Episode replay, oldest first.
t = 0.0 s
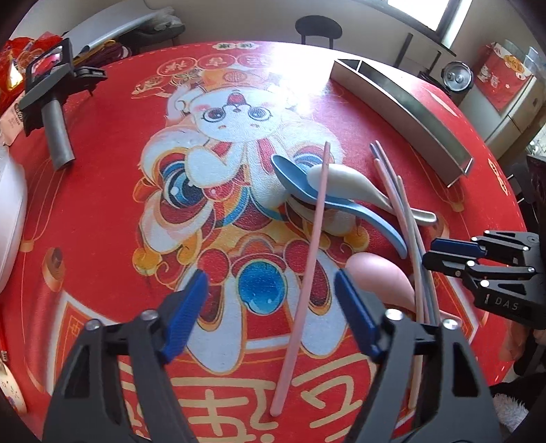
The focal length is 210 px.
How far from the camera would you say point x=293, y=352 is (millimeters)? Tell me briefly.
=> Around 126 mm.
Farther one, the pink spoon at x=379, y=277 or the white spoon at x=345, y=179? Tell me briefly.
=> It would be the white spoon.
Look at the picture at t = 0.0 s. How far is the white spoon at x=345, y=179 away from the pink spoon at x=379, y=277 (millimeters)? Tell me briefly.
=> Around 86 mm, point to point.
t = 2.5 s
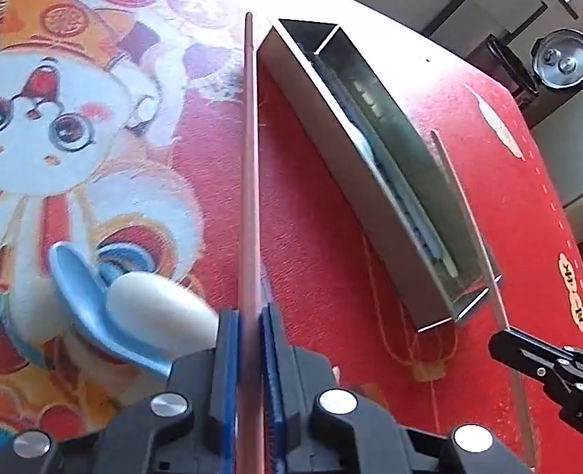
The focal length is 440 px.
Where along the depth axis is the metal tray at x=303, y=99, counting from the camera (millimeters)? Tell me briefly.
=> 339 mm, roughly.
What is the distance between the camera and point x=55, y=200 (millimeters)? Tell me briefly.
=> Depth: 215 mm.
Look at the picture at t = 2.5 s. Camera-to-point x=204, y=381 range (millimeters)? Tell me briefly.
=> Maybe 88 mm.
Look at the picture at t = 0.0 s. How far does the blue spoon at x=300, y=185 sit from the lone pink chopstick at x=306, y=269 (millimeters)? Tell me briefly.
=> Estimated: 68 mm.
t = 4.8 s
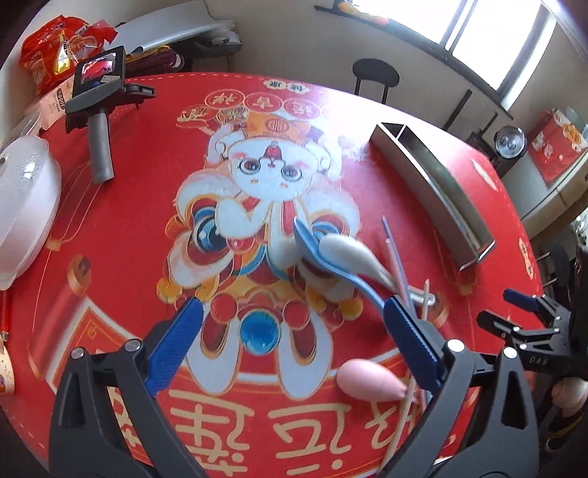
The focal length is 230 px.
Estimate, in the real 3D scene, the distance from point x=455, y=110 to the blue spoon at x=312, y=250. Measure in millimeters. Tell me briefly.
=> Best guess: 1595 mm.
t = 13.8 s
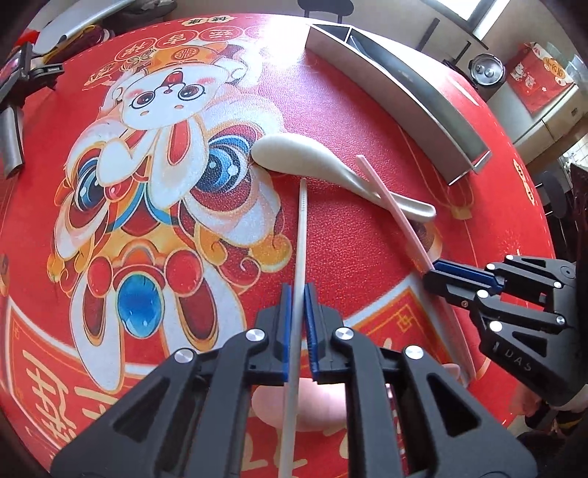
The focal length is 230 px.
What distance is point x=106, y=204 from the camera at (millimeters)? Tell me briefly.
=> It's roughly 124 mm from the lens.
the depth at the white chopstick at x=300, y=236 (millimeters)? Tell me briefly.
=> About 138 mm.
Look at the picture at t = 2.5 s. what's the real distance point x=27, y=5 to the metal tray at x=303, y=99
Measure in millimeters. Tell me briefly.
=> 236 mm
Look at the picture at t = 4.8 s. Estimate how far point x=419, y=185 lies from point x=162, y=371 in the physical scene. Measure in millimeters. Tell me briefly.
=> Roughly 362 mm in a straight line.
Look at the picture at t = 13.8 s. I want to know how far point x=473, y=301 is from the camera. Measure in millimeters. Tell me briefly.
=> About 103 mm from the camera.
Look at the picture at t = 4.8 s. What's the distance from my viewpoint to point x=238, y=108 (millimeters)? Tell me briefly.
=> Depth: 341 mm.
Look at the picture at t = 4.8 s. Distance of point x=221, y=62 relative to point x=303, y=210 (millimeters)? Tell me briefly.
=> I get 1083 mm.
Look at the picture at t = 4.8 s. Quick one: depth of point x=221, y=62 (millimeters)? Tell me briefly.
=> Looks like 840 mm.
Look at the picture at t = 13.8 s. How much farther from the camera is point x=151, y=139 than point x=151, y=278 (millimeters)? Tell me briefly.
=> 31 mm behind.
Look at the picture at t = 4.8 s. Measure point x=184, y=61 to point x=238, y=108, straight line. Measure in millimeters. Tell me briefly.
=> About 672 mm, straight-line.
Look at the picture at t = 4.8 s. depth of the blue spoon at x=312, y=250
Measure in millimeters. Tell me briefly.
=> It's roughly 214 mm from the lens.
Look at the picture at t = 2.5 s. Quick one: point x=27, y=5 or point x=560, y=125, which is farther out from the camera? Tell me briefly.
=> Point x=560, y=125, by depth.
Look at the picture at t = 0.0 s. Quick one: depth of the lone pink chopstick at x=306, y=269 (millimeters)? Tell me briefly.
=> It's roughly 153 mm from the lens.
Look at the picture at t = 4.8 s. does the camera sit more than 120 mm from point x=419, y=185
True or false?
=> True.
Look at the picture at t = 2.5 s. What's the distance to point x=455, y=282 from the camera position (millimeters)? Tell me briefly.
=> Roughly 366 mm.
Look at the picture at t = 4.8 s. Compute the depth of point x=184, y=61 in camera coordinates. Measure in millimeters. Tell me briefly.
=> I'd say 635 mm.
